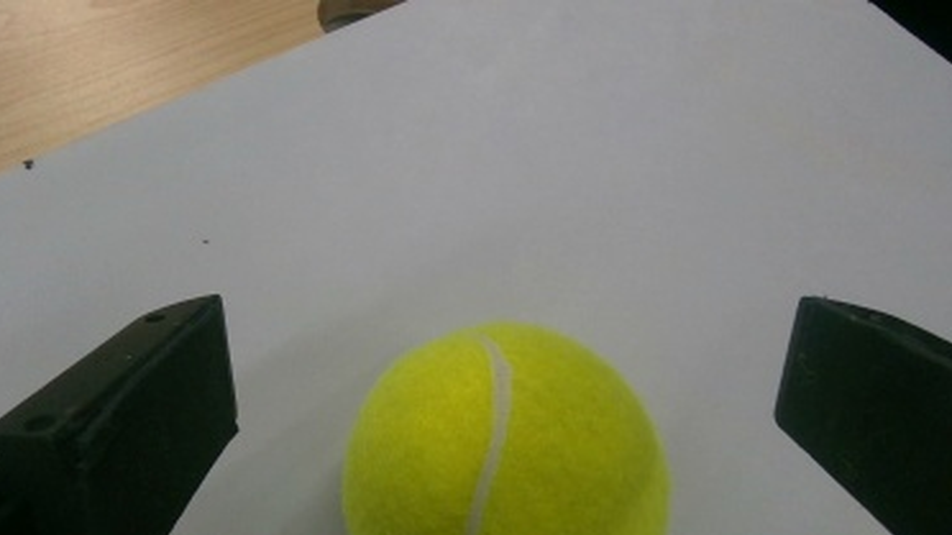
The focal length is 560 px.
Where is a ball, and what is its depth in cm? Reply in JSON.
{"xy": [505, 472], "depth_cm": 9.2}
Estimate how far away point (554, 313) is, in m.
0.181
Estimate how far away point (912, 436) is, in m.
0.072
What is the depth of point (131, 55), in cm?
21.4
